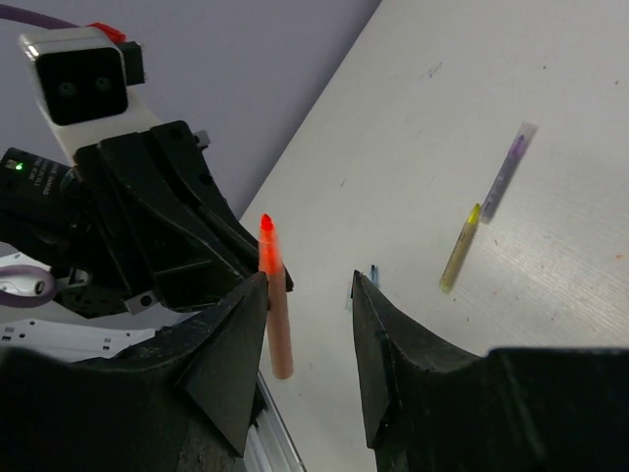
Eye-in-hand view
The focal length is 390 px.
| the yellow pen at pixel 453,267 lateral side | right |
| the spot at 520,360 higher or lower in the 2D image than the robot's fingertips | lower |
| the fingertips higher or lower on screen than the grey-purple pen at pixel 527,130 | lower |
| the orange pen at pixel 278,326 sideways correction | 15 mm left |
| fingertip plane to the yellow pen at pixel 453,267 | 167 mm |
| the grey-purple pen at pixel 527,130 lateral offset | 233 mm right |
